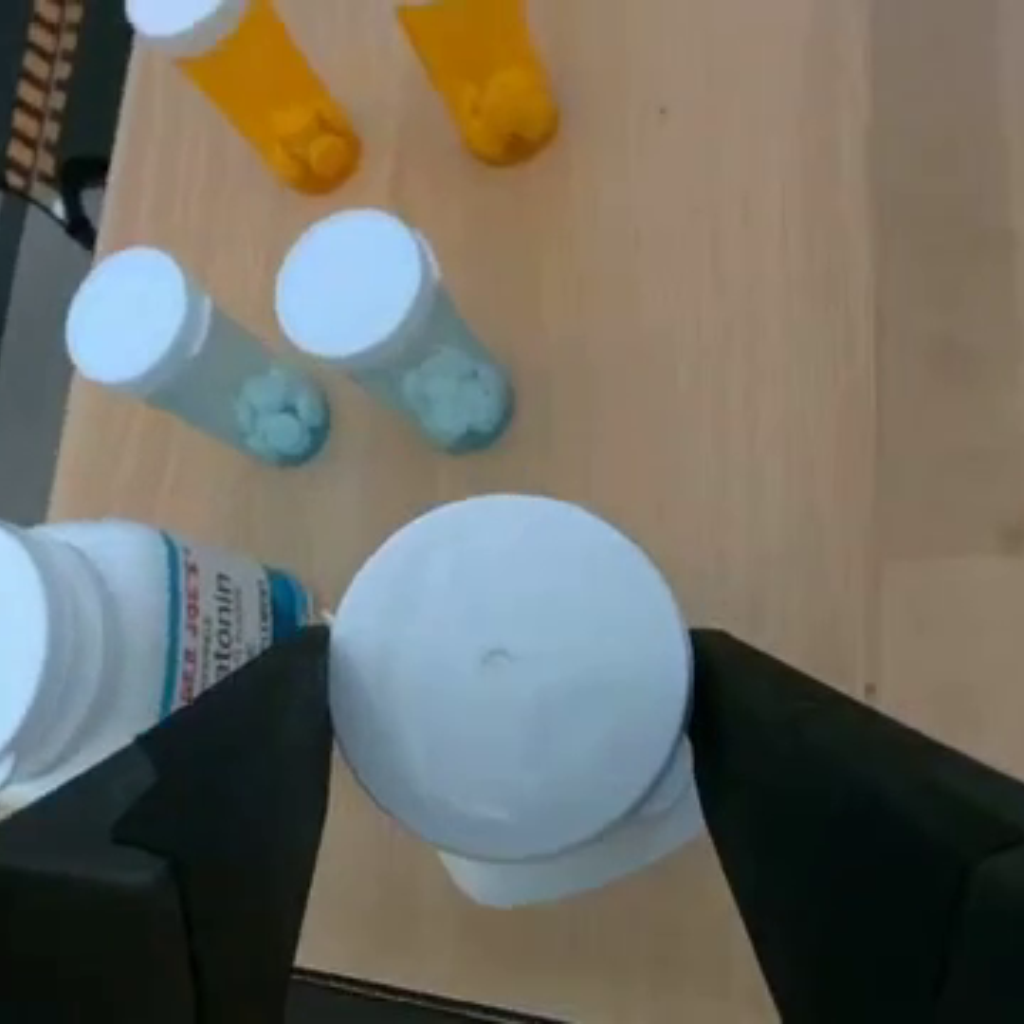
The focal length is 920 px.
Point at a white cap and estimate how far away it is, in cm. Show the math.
Location: (513, 652)
Opposite edges: (510, 496), (510, 860)
Size in pixels = 860 - 496 = 364 px
Real size ~ 3.9 cm
Depth = focal length * real size / size in pixels = 920 * 3.9 / 364 = 9.9 cm
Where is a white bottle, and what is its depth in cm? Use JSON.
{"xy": [44, 635], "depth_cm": 12.7}
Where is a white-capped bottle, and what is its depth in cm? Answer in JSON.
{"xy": [157, 345], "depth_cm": 15.9}
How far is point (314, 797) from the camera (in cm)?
9.2
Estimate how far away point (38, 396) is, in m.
1.576
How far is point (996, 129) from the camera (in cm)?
31.6
